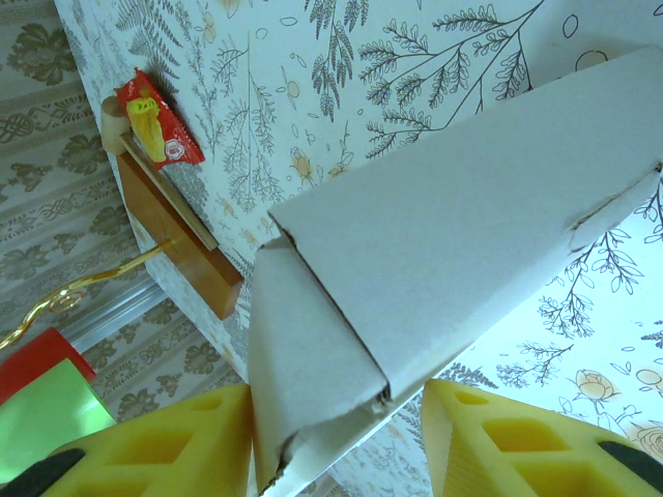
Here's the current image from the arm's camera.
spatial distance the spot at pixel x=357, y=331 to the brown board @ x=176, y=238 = 44.8 centimetres
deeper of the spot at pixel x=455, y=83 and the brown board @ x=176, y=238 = the brown board @ x=176, y=238
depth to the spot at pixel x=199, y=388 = 75.3 centimetres
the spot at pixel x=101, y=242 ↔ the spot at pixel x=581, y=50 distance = 73.2 centimetres
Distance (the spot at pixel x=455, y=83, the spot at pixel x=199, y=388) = 74.1 centimetres
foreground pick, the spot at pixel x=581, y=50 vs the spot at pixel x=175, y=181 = the spot at pixel x=581, y=50
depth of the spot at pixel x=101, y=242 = 68.1 centimetres
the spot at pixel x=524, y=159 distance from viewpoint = 9.1 centimetres
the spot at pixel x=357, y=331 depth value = 6.7 centimetres
